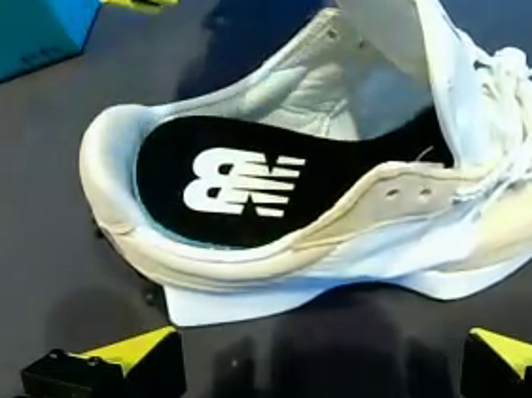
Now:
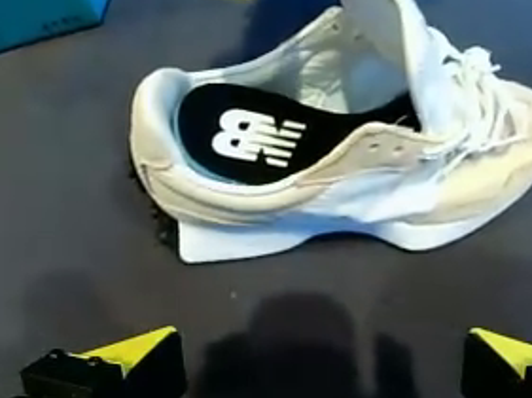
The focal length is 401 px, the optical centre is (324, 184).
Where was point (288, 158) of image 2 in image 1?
[284, 205]
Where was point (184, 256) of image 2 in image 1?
[175, 320]
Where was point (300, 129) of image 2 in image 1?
[298, 166]
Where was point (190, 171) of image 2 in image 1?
[156, 235]
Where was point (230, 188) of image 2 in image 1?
[209, 254]
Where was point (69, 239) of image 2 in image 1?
[52, 298]
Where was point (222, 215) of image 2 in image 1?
[207, 283]
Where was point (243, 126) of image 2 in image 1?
[224, 169]
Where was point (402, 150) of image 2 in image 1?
[429, 194]
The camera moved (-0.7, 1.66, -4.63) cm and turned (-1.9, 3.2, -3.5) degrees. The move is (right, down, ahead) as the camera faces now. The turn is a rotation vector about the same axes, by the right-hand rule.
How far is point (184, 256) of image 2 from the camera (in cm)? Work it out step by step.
Same point in image 1: (175, 320)
Lens distortion: too large to triangulate
Estimated depth ≈ 24.6 cm
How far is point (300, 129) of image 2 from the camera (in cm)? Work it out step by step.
Same point in image 1: (298, 166)
Lens distortion: small
Corrected for the turn = (298, 166) rotated by (1.9, -3.2, 3.5) degrees = (277, 150)
Disparity in x = 277 − 300 = -23 px
Pixels from centre = 277 − 324 = -47 px
Depth = (focal length × move right − pixels from centre × move ahead) / disparity = (401 × (-0.7) − (-47) × (-4.63)) / (-23) = (-280.7 − 217.61) / (-23) = -498.31 / (-23) = 21.7 cm
